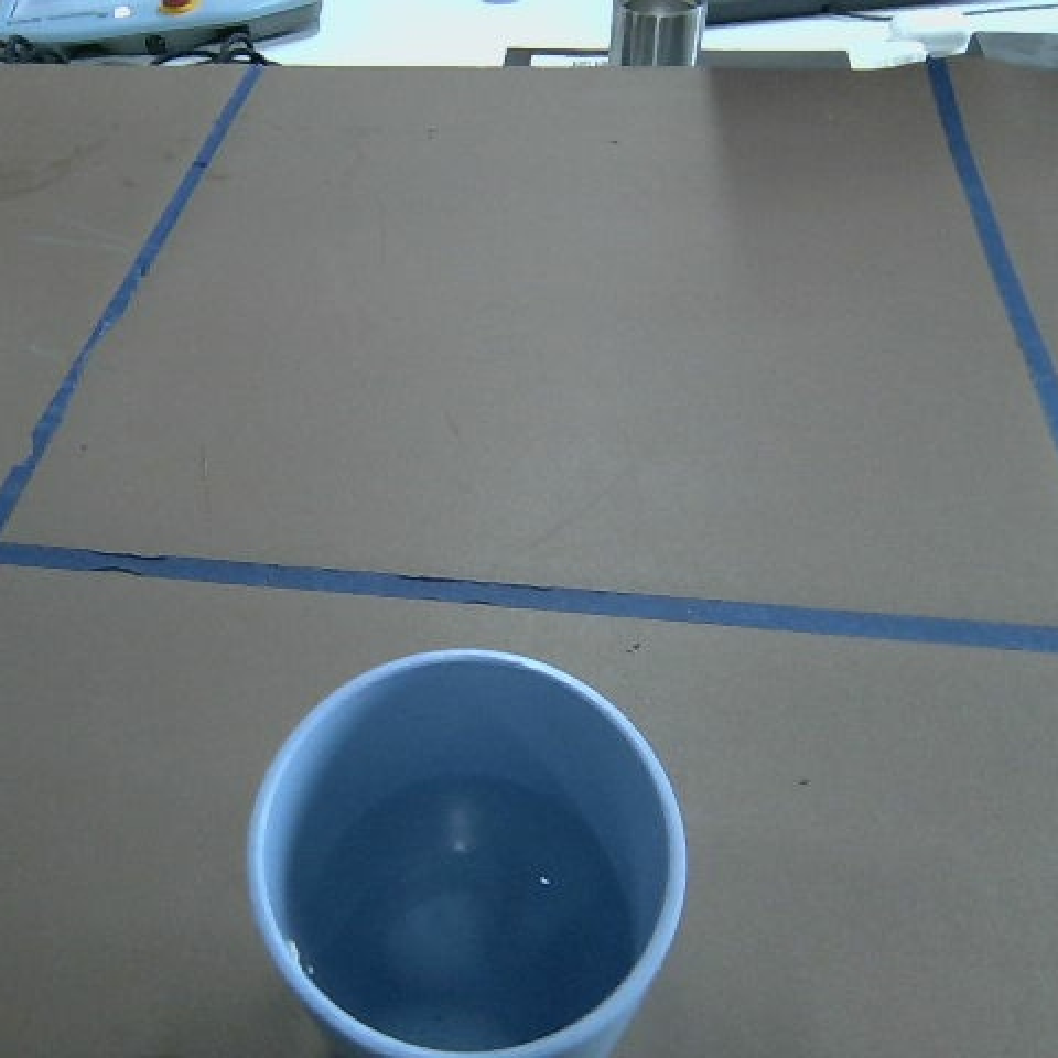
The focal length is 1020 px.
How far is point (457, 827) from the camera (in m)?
0.25
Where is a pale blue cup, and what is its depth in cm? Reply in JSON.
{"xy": [466, 836], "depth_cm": 25.1}
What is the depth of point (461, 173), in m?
0.54
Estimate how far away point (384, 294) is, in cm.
47.3
